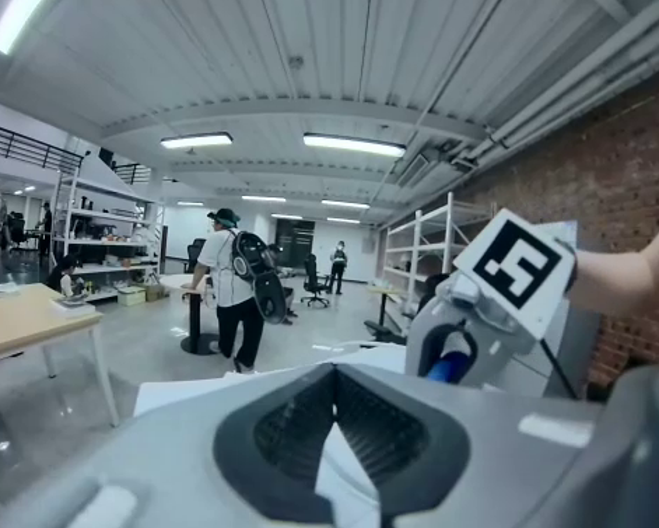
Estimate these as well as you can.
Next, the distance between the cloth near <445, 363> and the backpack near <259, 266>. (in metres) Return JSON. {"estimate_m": 1.61}
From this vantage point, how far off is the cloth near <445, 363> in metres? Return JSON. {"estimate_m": 0.18}
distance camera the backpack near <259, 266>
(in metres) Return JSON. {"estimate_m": 1.64}
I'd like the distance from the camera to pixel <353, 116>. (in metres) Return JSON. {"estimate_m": 1.86}
